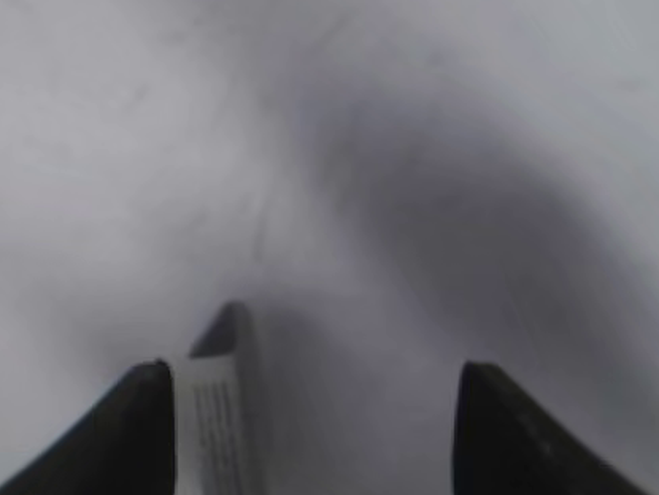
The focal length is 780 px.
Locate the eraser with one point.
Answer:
(226, 470)

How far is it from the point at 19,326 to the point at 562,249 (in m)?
0.129

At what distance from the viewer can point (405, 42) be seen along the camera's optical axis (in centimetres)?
18.1

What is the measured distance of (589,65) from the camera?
18.4cm

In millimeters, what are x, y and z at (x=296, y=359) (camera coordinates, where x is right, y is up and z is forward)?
(-8, -26, 186)

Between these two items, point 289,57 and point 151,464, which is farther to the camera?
point 289,57

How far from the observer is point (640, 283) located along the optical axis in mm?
191

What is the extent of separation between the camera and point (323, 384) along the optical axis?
0.188 meters

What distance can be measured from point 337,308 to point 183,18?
0.251 ft

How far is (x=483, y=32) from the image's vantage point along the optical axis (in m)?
0.182

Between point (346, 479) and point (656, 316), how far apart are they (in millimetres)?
83

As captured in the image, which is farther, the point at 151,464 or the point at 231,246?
the point at 231,246

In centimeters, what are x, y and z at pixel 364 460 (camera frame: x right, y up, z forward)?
(0.8, -5.1, 19.1)

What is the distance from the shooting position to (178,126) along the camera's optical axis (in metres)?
0.179

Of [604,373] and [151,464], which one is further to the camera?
[604,373]

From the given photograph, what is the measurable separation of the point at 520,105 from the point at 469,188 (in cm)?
2.3

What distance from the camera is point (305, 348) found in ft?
0.611

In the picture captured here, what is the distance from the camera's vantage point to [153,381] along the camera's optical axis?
108 mm
